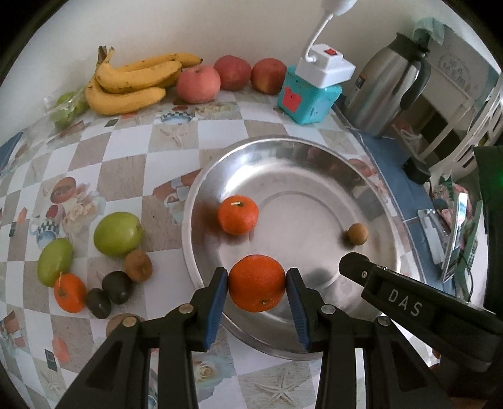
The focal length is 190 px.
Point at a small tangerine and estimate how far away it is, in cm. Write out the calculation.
Location: (237, 214)
Opposite edges: (217, 219), (259, 211)
Size in pixels = √((259 − 217)² + (219 − 211)²) = 43 px
True size ≈ 3.6 cm
Distance from the camera = focal length × true size ÷ size in pixels = 190 × 3.6 ÷ 43 = 15.9 cm
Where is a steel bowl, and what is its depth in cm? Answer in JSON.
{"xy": [205, 176], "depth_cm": 16.5}
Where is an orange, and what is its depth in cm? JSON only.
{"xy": [257, 282], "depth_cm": 10.7}
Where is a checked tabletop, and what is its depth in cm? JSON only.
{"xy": [126, 169], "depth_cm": 18.2}
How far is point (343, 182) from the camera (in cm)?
22.7
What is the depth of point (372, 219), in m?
0.21
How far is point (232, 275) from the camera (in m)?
0.11
